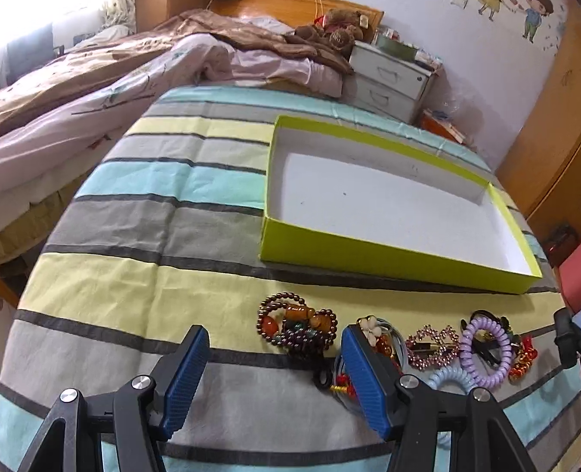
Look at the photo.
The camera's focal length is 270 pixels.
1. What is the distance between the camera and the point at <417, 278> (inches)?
6.7
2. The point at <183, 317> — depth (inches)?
4.9
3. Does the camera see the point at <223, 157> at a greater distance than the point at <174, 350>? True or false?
True.
